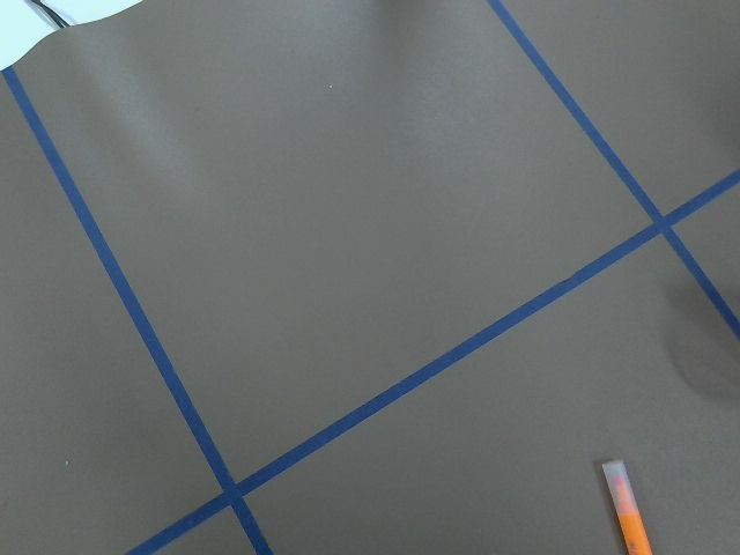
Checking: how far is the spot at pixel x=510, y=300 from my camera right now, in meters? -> 0.430 meters
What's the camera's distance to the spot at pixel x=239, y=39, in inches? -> 18.4 inches
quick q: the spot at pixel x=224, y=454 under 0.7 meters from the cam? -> Yep
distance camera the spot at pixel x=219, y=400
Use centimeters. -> 40.6 centimeters
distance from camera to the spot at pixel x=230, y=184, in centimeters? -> 44.0 centimeters
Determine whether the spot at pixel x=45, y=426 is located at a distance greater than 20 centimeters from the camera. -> Yep
